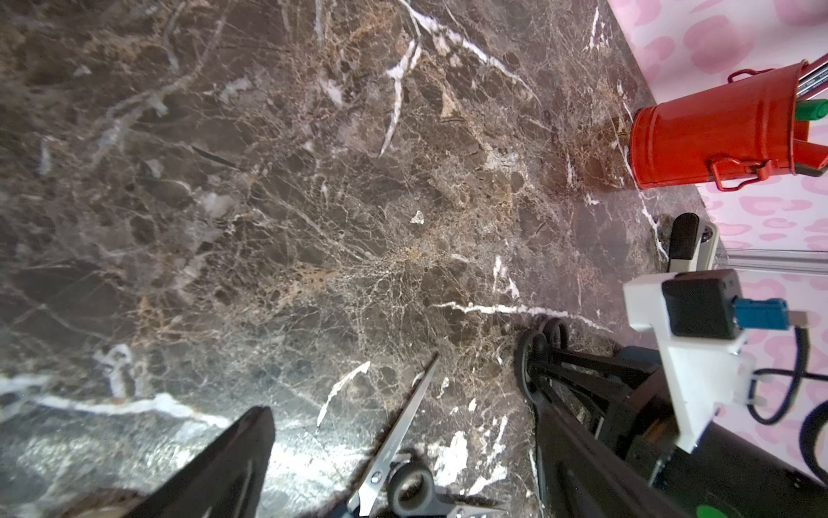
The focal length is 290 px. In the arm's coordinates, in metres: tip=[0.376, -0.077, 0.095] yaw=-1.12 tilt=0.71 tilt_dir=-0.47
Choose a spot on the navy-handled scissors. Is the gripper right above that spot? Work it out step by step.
Navy-handled scissors: at (421, 500)
Going straight down, the gripper lands at: (322, 348)
Offset right in the picture ≈ 0.064 m
Offset up in the picture ≈ -0.110 m
Picture right, in the arm's axes = (cos(yaw), sin(yaw)) = (cos(-1.12), sin(-1.12)) = (0.436, -0.900)
Picture up, in the arm's axes = (-sin(yaw), cos(yaw)) = (0.900, 0.436)
Move = offset right * picture right + offset up * picture up = 0.064 * (0.436, -0.900) + (-0.110) * (0.900, 0.436) = (-0.071, -0.106) m
New position = tip + move = (0.376, -0.077) + (-0.071, -0.106) = (0.305, -0.183) m
Length of the move = sqrt((-0.071)^2 + (-0.106)^2) = 0.128 m
Lined up (within 0.02 m)? 0.128 >= 0.02, so no
